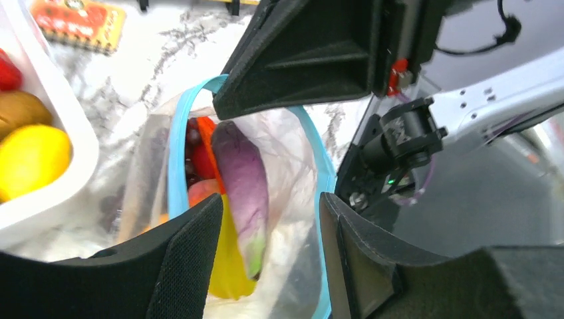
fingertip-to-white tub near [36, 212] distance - 0.165m
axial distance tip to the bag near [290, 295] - 0.027m
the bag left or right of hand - right
